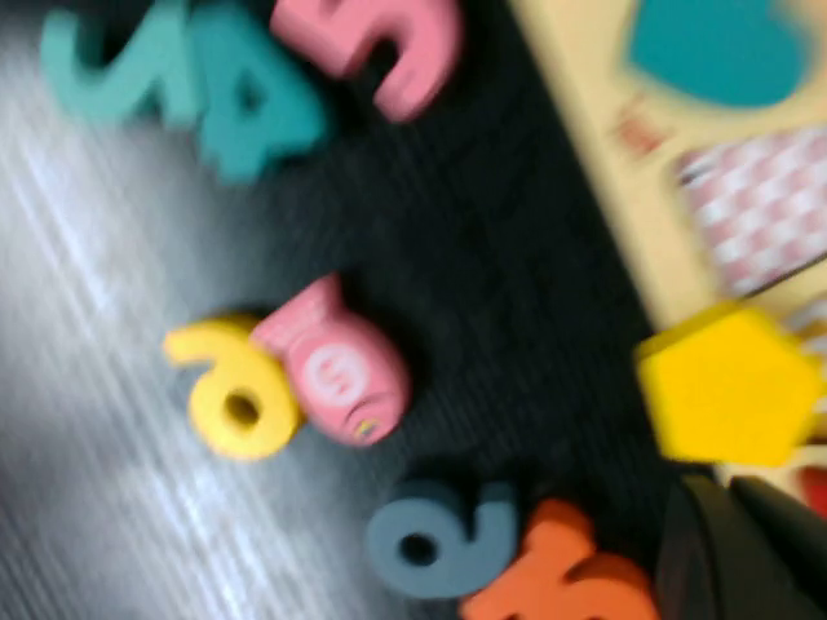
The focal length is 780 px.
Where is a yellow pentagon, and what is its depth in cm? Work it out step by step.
Position in the image: (730, 384)
Edge pixels: (725, 460), (734, 302)
Apparent size = sqrt((734 - 725)^2 + (460 - 302)^2) = 158 px
True size ≈ 3.4 cm
Distance from the camera = focal length * true size / apparent size = 780 * 3.4 / 158 = 16.8 cm
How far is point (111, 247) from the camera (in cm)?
19.9
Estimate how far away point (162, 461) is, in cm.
21.1
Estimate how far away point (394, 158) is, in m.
0.178
